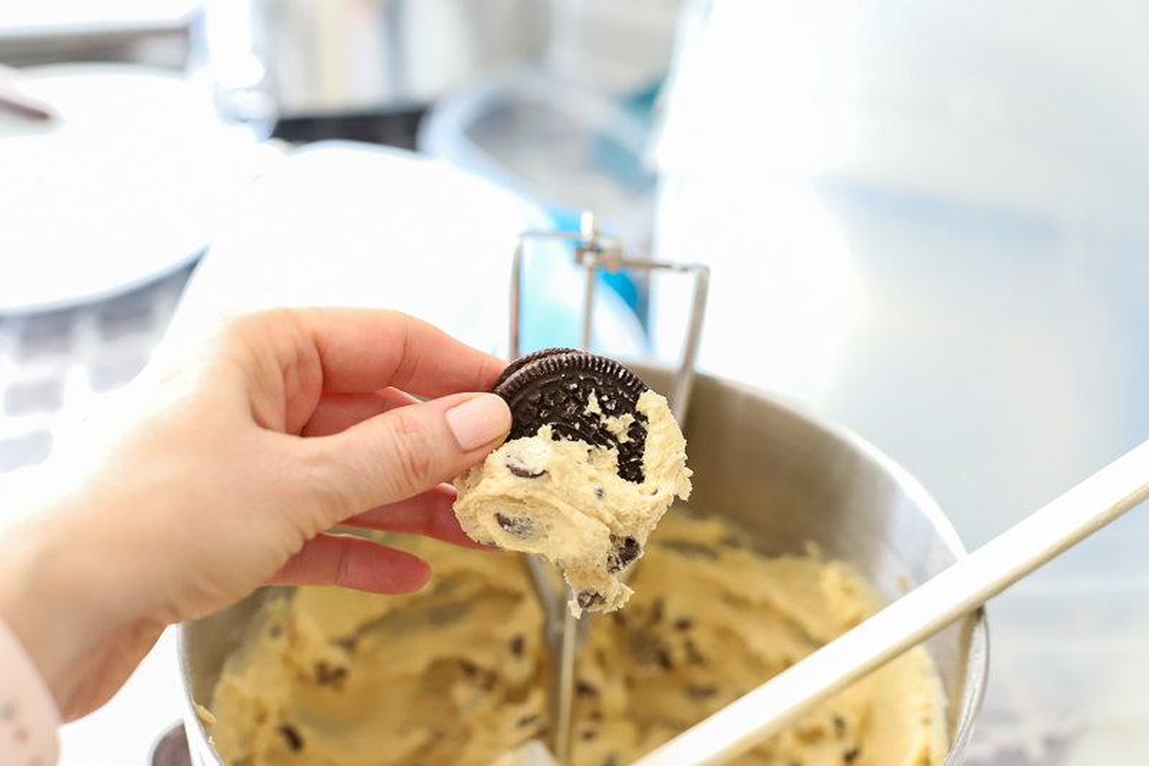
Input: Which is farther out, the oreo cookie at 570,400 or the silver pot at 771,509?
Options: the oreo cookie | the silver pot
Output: the silver pot
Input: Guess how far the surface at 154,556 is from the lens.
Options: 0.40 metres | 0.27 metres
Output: 0.27 metres
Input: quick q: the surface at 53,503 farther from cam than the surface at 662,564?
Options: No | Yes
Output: No
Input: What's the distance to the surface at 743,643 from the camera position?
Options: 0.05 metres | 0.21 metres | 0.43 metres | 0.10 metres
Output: 0.43 metres
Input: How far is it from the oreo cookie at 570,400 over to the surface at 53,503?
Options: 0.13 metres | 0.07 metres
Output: 0.13 metres
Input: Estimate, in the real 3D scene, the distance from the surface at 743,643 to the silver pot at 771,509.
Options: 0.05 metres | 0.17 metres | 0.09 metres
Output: 0.05 metres
